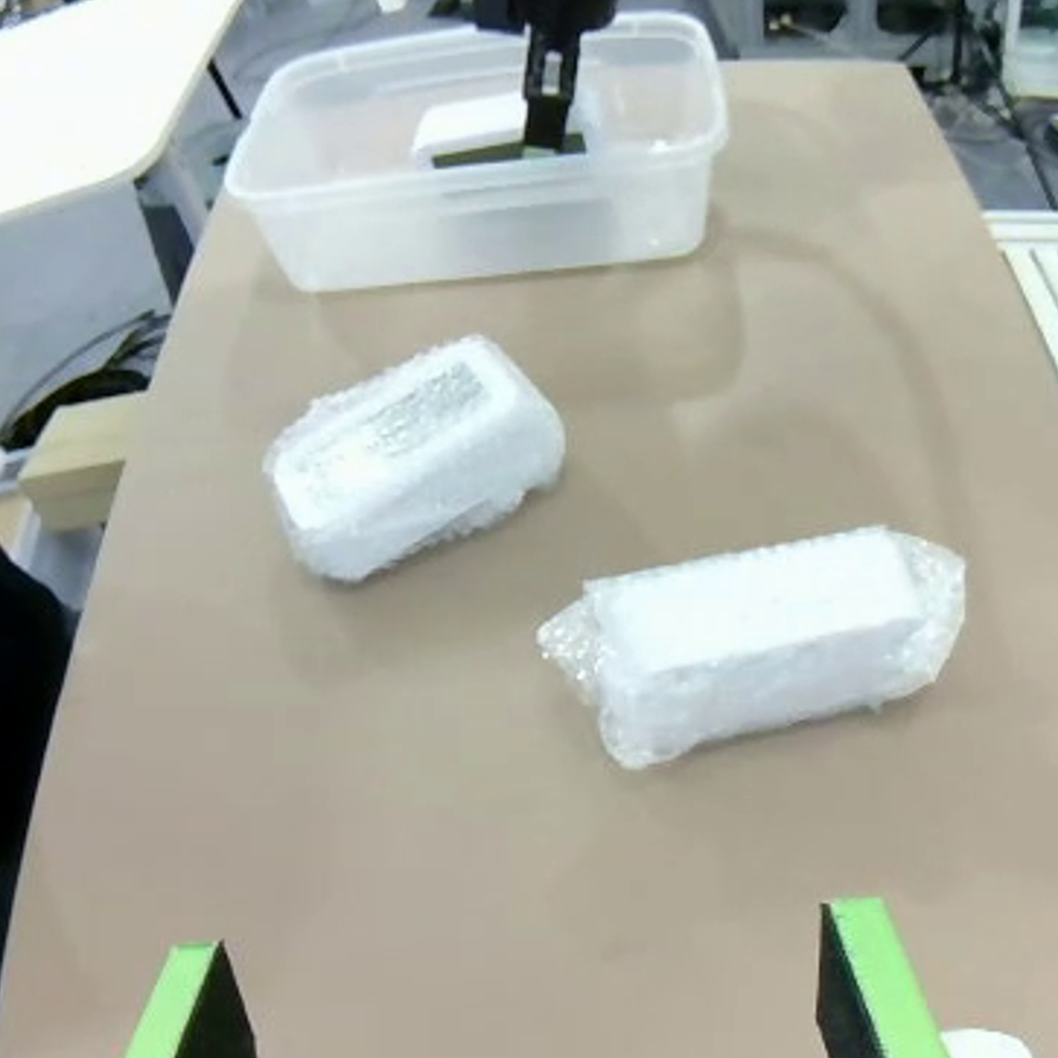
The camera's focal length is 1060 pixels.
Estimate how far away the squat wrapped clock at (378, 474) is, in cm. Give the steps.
Actual span ≈ 15.1 cm
Edge pixels: (281, 519), (546, 398)
Apparent span = √((546 − 281)² + (519 − 398)²) = 291 px
Distance = focal length × actual span ÷ apparent span = 1060 × 15.1 ÷ 291 = 55.0 cm
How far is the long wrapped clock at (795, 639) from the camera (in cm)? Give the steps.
Actual span ≈ 16.8 cm
Edge pixels: (576, 682), (963, 607)
Apparent span = √((963 − 576)² + (682 − 607)²) = 394 px
Distance = focal length × actual span ÷ apparent span = 1060 × 16.8 ÷ 394 = 45.2 cm
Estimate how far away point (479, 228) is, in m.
0.647
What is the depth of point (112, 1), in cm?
120.1
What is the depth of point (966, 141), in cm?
214.0
